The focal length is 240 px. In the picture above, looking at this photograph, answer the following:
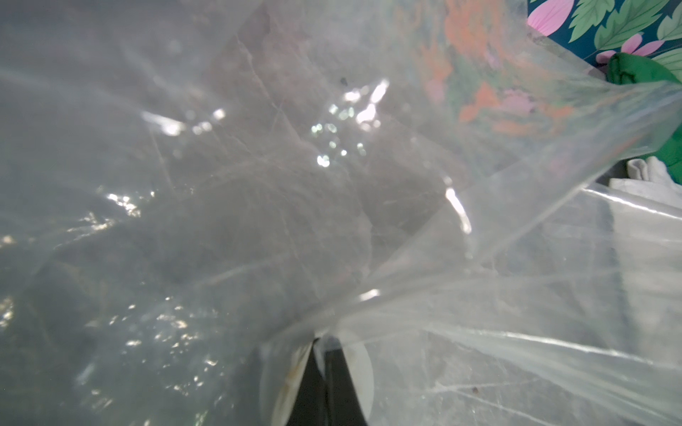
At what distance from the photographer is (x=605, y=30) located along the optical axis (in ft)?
0.983

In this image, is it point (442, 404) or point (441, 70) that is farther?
point (441, 70)

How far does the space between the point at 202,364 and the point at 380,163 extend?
14.8 centimetres

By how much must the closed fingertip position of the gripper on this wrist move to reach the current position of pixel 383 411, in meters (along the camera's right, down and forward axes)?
(0.027, 0.046, 0.028)

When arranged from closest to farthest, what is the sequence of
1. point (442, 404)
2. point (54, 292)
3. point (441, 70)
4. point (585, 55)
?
point (54, 292)
point (442, 404)
point (441, 70)
point (585, 55)

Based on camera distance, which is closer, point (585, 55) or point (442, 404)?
point (442, 404)

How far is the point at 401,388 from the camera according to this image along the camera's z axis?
12.9 centimetres

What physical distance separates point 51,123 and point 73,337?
0.321 ft

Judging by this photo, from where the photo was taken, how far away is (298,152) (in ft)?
0.497

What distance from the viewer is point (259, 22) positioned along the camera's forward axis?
173mm

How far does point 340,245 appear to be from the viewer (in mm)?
143

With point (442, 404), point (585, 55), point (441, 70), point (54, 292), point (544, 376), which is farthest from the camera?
point (585, 55)

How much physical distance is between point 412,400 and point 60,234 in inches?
7.41

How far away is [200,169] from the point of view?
0.431 ft

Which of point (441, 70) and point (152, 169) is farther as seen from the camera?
point (441, 70)

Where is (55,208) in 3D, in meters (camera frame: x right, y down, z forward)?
(-0.127, -0.002, 0.109)

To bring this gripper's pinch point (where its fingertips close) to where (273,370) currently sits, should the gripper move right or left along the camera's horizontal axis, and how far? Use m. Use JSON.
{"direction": "left", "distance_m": 0.029}

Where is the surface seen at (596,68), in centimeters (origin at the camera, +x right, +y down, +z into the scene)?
(34.4, -17.6, 30.7)

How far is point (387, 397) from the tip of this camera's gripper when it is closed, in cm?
5.9

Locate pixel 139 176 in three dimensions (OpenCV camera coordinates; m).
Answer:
(-0.099, -0.018, 0.122)

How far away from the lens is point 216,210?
0.128m

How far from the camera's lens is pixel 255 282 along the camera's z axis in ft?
0.408

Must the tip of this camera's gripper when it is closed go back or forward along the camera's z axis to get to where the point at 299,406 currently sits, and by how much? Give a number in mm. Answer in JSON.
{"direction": "back", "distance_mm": 31}

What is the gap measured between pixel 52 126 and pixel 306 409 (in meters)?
0.168

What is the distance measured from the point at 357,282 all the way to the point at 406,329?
39 mm

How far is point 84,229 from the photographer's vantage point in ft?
0.359

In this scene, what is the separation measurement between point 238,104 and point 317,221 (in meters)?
0.085
